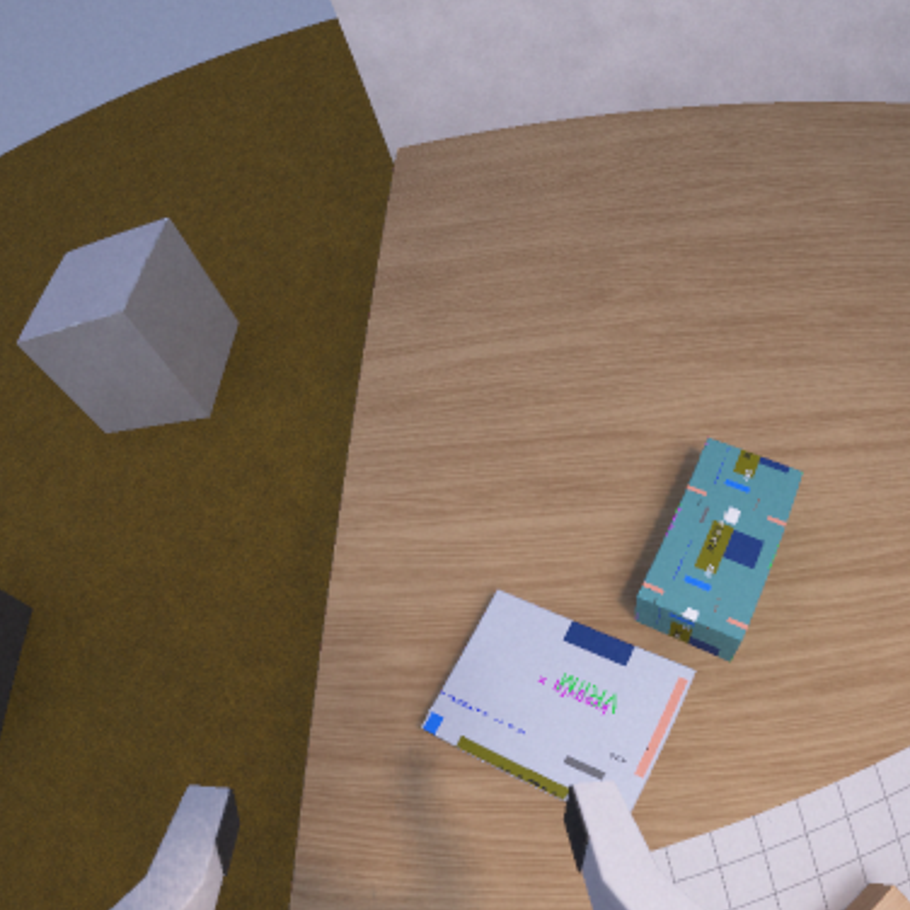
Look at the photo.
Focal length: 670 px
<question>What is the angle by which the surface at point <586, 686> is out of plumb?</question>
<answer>approximately 90 degrees</answer>
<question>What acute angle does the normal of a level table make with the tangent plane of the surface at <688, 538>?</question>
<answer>approximately 90 degrees</answer>
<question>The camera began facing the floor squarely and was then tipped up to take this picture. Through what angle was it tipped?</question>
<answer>approximately 36 degrees</answer>
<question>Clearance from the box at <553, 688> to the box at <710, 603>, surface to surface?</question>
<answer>approximately 0.02 m</answer>
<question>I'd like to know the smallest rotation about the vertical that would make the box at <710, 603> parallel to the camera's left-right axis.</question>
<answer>approximately 59 degrees</answer>
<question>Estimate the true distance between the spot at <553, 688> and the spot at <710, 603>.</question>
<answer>approximately 0.10 m</answer>
